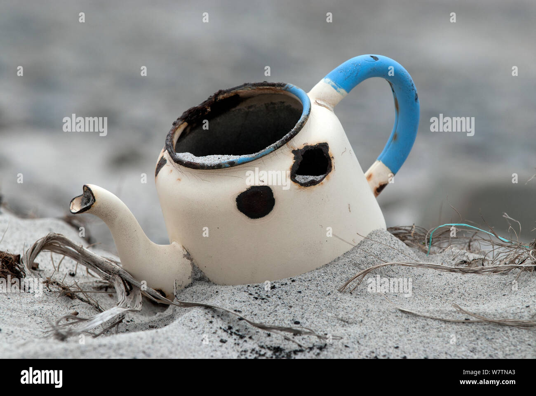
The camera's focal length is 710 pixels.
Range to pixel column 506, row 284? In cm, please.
~42.7 centimeters
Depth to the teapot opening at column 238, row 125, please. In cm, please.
~50.4 centimeters
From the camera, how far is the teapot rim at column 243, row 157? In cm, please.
~42.7 centimeters
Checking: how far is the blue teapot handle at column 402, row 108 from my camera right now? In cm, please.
~51.5 centimeters
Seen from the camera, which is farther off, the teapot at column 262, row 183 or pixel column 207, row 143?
pixel column 207, row 143
